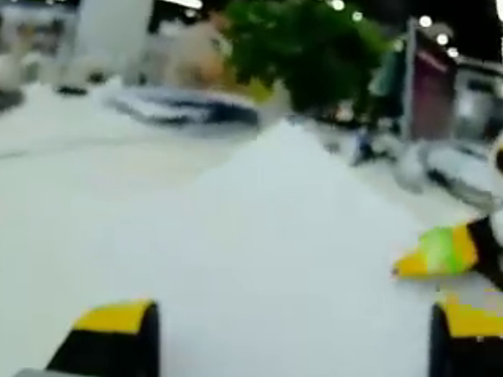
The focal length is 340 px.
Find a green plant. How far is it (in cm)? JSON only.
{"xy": [301, 44], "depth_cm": 49.2}
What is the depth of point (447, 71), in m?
0.753
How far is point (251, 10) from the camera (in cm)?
50.5
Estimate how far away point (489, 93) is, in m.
5.310
